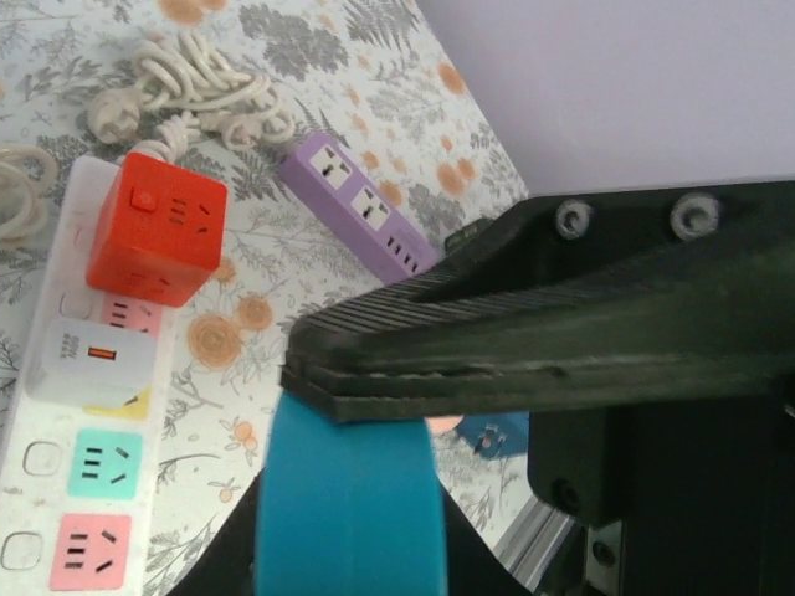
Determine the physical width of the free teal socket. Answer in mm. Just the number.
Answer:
34
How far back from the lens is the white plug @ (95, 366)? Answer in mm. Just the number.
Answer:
248
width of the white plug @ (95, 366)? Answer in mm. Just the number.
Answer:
50
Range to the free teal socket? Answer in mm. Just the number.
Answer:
281
